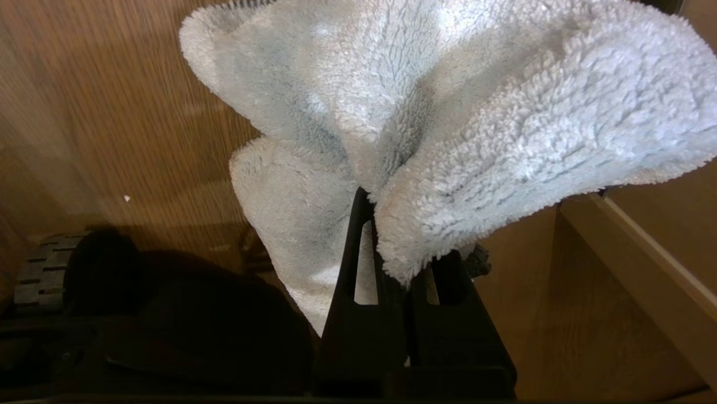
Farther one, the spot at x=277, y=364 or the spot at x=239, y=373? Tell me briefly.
Probably the spot at x=277, y=364.

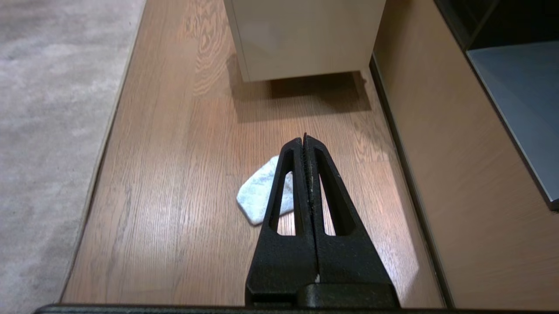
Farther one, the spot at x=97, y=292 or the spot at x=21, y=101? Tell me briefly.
Probably the spot at x=21, y=101.

